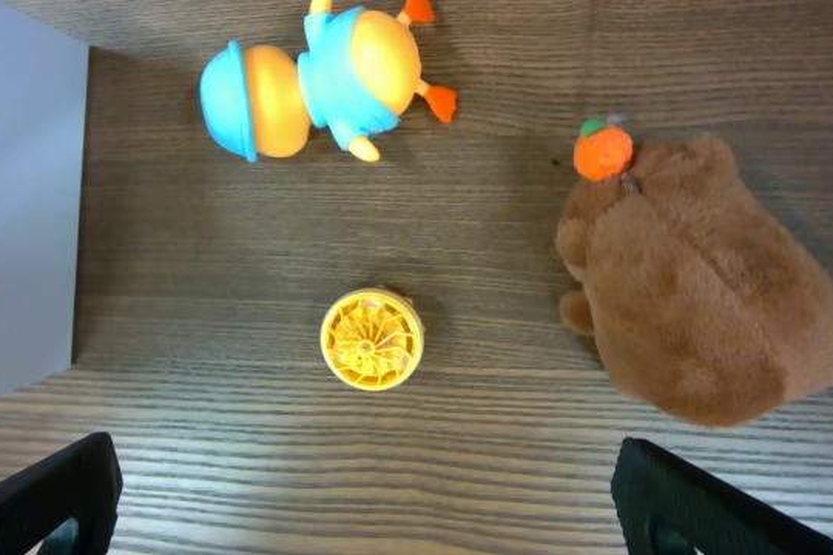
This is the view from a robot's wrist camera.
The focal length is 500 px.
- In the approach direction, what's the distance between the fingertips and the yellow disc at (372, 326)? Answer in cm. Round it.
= 14
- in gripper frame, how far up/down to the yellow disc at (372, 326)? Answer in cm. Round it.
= down 5
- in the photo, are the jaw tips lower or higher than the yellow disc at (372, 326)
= lower
